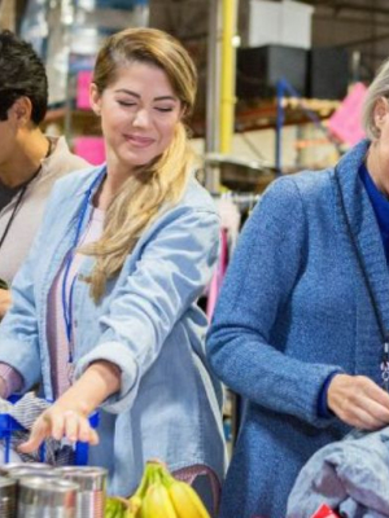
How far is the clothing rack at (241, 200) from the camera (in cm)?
513.9
